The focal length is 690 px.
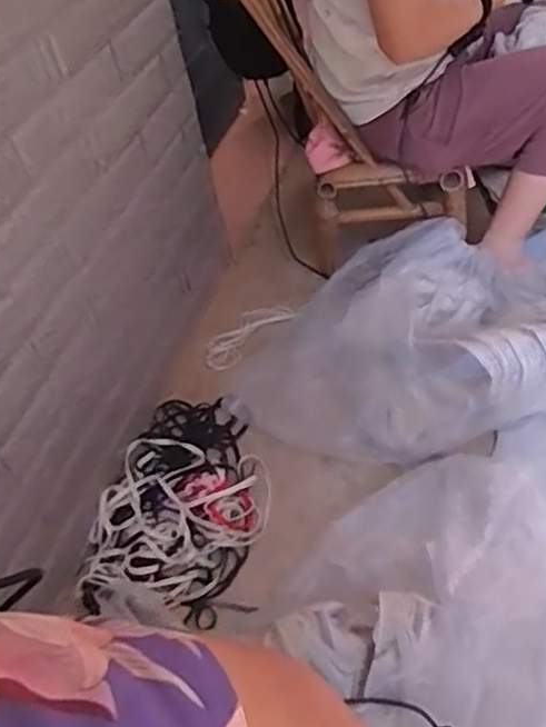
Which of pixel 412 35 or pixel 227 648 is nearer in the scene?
pixel 227 648

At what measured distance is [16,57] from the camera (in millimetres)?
797

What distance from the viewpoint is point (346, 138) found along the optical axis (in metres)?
1.194

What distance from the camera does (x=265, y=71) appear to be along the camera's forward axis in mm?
1355

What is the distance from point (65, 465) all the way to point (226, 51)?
870mm

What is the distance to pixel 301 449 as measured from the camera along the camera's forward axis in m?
1.139

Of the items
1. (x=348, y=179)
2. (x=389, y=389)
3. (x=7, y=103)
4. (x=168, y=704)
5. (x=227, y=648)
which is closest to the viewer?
(x=168, y=704)

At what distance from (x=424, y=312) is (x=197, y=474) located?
0.459m

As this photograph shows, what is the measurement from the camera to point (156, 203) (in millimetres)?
1110

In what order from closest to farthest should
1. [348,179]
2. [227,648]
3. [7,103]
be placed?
[227,648] → [7,103] → [348,179]

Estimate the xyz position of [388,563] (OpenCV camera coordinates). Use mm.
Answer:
(163, 276, 950)

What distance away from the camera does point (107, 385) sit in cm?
104.5

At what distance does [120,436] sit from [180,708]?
2.845 ft

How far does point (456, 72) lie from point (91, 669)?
1117mm

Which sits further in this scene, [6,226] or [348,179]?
[348,179]

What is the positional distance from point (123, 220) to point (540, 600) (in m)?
0.769

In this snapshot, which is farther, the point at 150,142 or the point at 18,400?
the point at 150,142

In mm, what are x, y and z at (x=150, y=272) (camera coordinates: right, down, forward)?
(-187, -144, 1126)

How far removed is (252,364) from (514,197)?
0.560 metres

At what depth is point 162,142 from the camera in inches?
43.70

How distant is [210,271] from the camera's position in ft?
4.610

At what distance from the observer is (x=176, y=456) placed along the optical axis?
1.145 meters

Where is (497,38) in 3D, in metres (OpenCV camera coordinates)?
(0.414, -0.598, 1.222)
